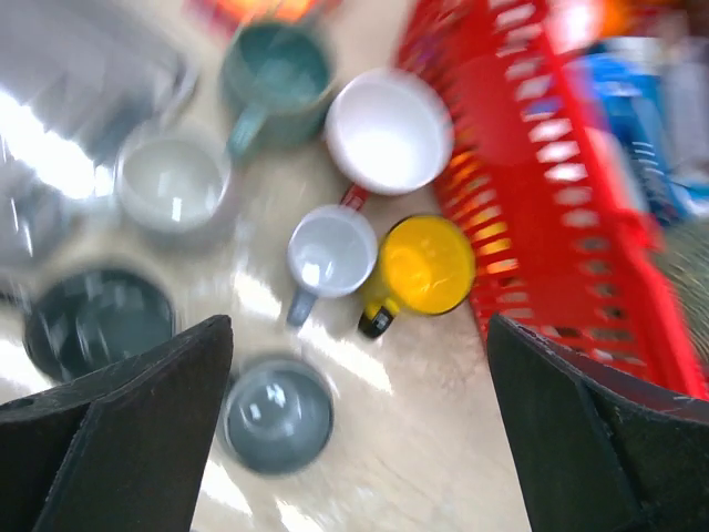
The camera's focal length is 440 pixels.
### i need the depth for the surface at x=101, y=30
0.404 m

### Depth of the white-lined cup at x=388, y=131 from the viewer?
0.426 m

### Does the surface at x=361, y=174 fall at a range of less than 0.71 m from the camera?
yes

